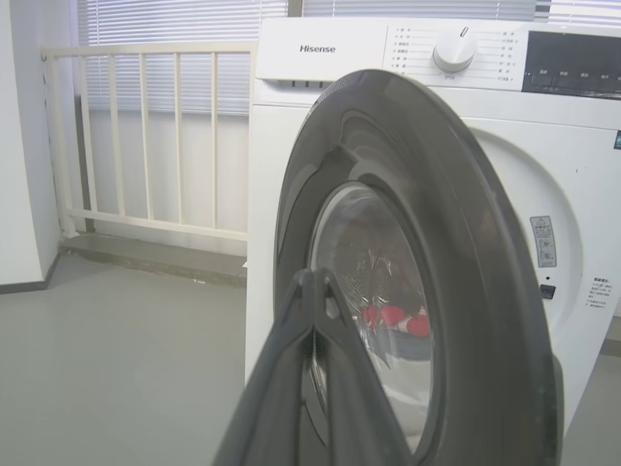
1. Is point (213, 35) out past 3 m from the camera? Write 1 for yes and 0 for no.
0
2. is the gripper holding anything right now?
It doesn't look like it's holding anything; the fingertips are together in front of the washer door, and I can't tell if they're touching it.
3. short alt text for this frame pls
Gripper facing an open front-load washer door
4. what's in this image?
A wrist-camera view of a dark gripper in front of a white Hisense washing machine with its round door swung open, with a cream railing and window blinds behind on the left.
